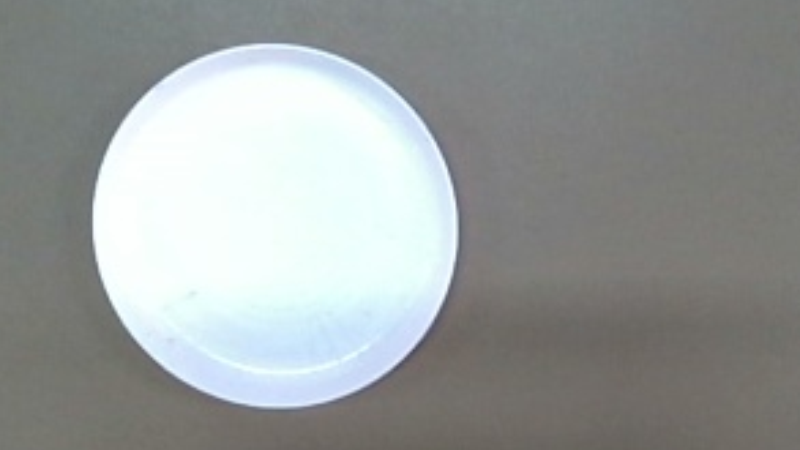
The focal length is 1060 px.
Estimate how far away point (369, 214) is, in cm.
54.6
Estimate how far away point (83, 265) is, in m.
0.558
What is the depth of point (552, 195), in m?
0.549
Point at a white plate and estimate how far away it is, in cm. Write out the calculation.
Location: (274, 189)
Edge pixels: (146, 96), (406, 357)
Apparent size = √((406 − 146)² + (357 − 96)²) = 368 px
Actual size ≈ 18.6 cm
Distance = focal length × actual size ÷ apparent size = 1060 × 18.6 ÷ 368 = 53.6 cm
